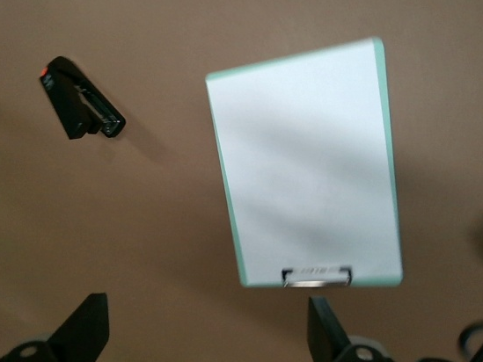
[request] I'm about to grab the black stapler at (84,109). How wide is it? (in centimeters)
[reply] 11.4
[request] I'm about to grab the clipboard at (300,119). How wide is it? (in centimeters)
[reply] 22.0
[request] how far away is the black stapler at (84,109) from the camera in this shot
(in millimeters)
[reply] 450
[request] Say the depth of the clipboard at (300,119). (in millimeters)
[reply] 435
